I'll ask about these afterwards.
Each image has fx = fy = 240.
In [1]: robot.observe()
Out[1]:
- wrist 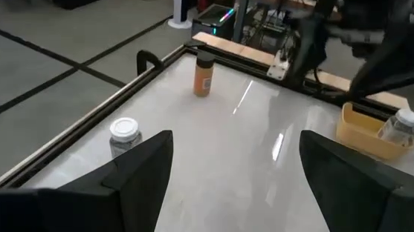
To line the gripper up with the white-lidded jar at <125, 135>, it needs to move 0.156 m left.
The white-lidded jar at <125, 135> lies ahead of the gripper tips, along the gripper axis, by 0.242 m.
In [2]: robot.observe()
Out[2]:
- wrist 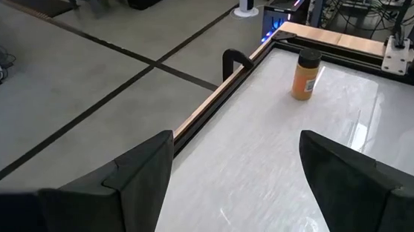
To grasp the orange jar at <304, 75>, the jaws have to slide right.
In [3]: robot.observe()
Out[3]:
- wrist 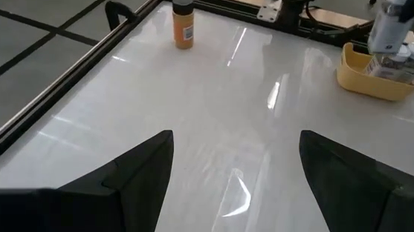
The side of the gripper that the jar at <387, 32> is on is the right.
